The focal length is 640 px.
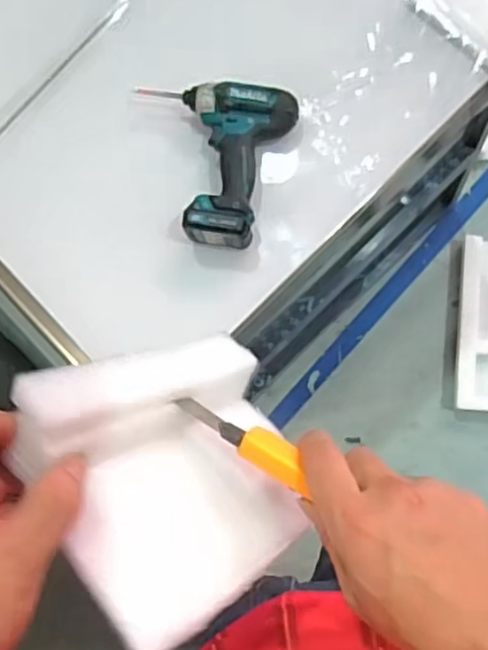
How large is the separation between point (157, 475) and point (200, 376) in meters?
0.070

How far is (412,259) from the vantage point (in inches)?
54.22

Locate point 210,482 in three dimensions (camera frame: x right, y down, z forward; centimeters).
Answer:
(-2.1, 9.9, 38.6)

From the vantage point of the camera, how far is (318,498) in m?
0.342

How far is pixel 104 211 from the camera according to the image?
96.8cm

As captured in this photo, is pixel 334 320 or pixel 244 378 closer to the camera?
pixel 244 378

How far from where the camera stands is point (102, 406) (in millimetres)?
333

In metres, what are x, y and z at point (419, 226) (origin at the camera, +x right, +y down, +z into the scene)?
(0.356, -0.189, 1.339)

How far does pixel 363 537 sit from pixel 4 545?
0.574 feet

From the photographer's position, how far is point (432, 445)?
1300 mm

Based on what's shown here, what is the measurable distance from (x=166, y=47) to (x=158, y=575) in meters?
0.806

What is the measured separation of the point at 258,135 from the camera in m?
0.846

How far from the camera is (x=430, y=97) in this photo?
838 millimetres

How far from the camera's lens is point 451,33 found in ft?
2.809

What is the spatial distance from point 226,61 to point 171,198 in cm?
19.9

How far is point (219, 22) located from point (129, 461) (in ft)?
2.503

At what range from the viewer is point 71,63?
36.66 inches

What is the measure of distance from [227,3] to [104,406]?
0.776 m

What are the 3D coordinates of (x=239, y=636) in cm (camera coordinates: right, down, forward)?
(-0.3, 24.1, 46.2)
